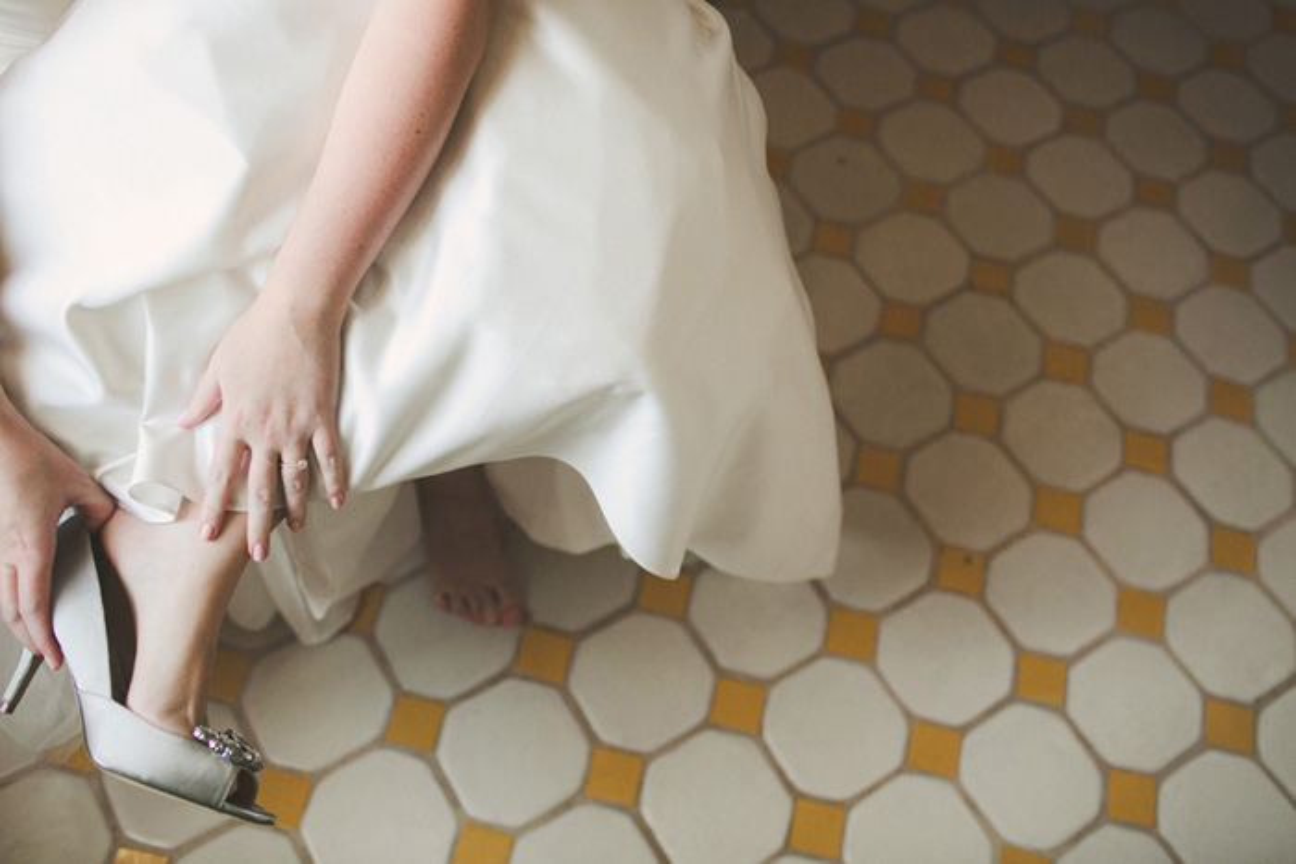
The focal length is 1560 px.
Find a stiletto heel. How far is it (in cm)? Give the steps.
Position in the image: (106, 698)
Edges: (58, 535), (261, 824)
Apparent size = sqrt((261 - 58)^2 + (824 - 535)^2) = 353 px
Actual size: about 22.9 cm
Distance from the camera = focal length * actual size / apparent size = 1560 * 22.9 / 353 = 101.2 cm
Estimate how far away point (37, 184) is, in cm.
100.9
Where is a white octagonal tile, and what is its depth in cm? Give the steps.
Position in the image: (513, 752)
Edges: (441, 765), (585, 740)
Apparent size = sqrt((585 - 441)^2 + (765 - 740)^2) = 146 px
Actual size: about 13.4 cm
Distance from the camera = focal length * actual size / apparent size = 1560 * 13.4 / 146 = 143.2 cm
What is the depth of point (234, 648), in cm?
146.5
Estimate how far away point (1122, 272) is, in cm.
169.8
